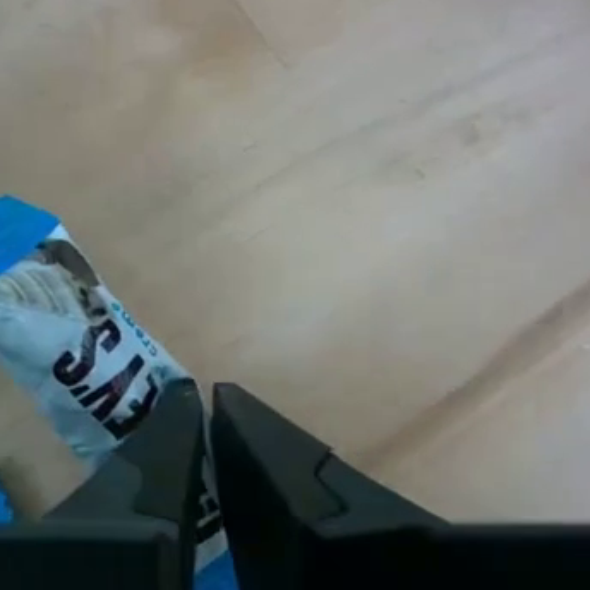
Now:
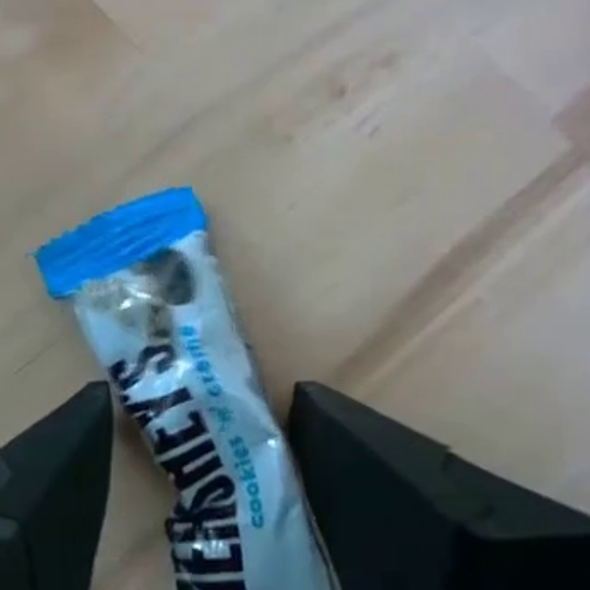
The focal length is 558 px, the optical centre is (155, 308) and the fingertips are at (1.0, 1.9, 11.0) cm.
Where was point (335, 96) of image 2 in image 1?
[467, 143]
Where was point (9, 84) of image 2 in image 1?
[149, 84]
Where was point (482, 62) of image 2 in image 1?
out of view
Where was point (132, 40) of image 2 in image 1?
[282, 58]
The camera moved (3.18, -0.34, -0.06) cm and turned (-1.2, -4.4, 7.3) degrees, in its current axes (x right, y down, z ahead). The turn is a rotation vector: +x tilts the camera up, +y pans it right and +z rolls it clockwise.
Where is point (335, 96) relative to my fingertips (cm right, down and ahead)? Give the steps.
In image 1: (467, 143)
Lens distortion: small
Corrected for the turn = (467, 143) rotated by (1.2, 4.4, -7.3) degrees = (502, 79)
Shift in x = 502 − 335 = 167 px
Pixels from centre = 502 − 155 = 347 px
Depth = (focal length × move right − pixels from centre × move ahead) / shift = (558 × 3.18 − 347 × (-0.06)) / 167 = (1774.44 − (-20.82)) / 167 = 1795.26 / 167 = 10.8 cm
Right of the camera = (x − centre x) × depth / focal length = (335 − 155) × 10.8 / 558 = 3.5 cm
Down from the camera = (y − centre y) × depth / focal length = (96 − 308) × 10.8 / 558 = -4.1 cm
Offset = (right, down, depth) − fingertips = (3.5, -4.1, 10.8) − (1.0, 1.9, 11.0) = (2.5, -6.0, -0.2) cm
Is that point where the fingertips would close? no
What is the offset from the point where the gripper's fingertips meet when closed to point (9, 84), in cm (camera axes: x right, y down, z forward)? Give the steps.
In image 1: (149, 84)
Lens distortion: small
Corrected for the turn = (149, 84) rotated by (1.2, 4.4, -7.3) degrees = (162, 70)
Shift in x = 162 − 9 = 153 px
Pixels from centre = 162 − 155 = 7 px
Depth = (focal length × move right − pixels from centre × move ahead) / shift = (558 × 3.18 − 7 × (-0.06)) / 153 = (1774.44 − (-0.42)) / 153 = 1774.86 / 153 = 11.6 cm
Right of the camera = (x − centre x) × depth / focal length = (9 − 155) × 11.6 / 558 = -3.0 cm
Down from the camera = (y − centre y) × depth / focal length = (84 − 308) × 11.6 / 558 = -4.7 cm
Offset = (right, down, depth) − fingertips = (-3.0, -4.7, 11.6) − (1.0, 1.9, 11.0) = (-4.0, -6.6, 0.6) cm
Is that point where the fingertips would close? no
